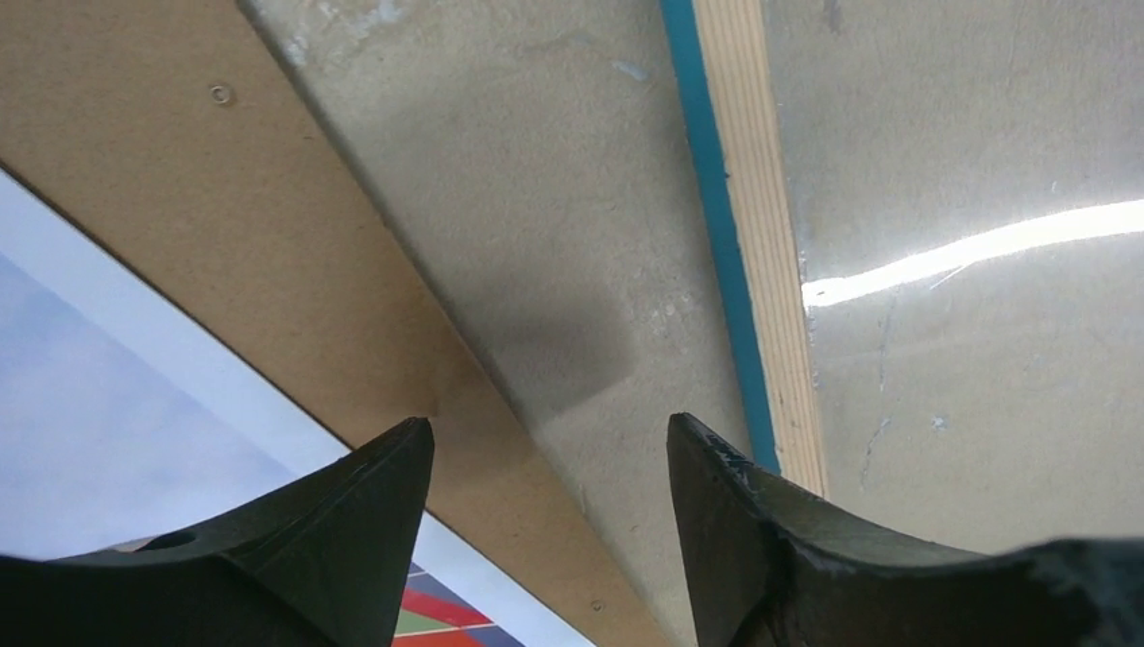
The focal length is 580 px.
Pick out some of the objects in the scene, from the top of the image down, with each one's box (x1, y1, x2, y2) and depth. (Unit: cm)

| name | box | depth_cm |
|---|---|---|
| brown wooden board | [0, 0, 664, 646] | 12.5 |
| white-bordered printed sheet | [0, 171, 591, 647] | 14.6 |

